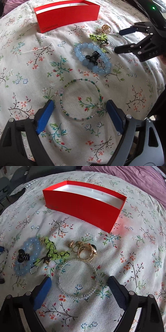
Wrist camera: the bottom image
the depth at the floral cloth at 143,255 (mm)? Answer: 120 mm.
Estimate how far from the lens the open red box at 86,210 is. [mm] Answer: 132 mm.
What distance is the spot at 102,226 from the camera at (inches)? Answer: 5.5 in.
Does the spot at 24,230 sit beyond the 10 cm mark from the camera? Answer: Yes.
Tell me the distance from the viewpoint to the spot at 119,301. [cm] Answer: 6.7 cm.
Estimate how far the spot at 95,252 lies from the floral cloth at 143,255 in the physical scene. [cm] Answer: 10.0 cm.
